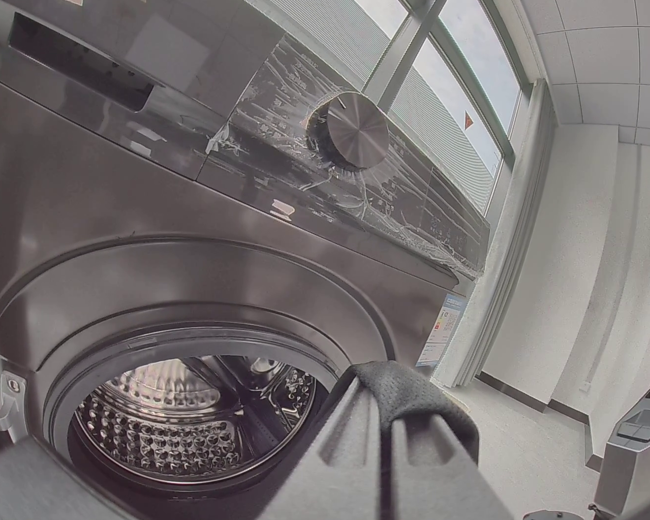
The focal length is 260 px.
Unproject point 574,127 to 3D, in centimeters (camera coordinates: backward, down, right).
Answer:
(-157.9, -132.6, 248.0)

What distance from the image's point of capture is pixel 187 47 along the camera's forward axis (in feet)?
0.358

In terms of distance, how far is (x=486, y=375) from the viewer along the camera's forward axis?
1909 mm

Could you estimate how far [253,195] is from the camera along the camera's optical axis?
16.1cm

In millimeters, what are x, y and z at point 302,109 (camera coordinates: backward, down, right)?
(-155, -99, -18)

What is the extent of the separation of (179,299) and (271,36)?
185 mm

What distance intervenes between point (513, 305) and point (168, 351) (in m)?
2.471

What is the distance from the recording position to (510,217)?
1.555 metres

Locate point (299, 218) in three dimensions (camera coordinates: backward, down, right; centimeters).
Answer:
(-18.1, -2.9, -1.8)

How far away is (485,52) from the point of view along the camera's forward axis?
1.221 m

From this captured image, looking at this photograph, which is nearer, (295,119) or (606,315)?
(295,119)

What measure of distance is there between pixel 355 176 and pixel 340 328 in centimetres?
14.2

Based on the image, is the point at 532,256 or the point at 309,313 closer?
the point at 309,313

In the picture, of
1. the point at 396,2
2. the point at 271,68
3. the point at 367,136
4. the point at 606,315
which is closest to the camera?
the point at 271,68

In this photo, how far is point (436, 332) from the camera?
1.066 ft

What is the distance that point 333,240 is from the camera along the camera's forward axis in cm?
20.1

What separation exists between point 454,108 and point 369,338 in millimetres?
1596

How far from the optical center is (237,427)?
1.722 feet

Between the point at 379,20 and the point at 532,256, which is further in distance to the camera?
the point at 532,256

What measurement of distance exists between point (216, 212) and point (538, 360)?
248.5 cm

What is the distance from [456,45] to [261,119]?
1.653 m

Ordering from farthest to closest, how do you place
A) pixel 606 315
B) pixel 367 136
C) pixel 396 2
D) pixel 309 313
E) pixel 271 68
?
pixel 606 315
pixel 396 2
pixel 309 313
pixel 367 136
pixel 271 68

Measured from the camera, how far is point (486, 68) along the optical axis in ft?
4.185
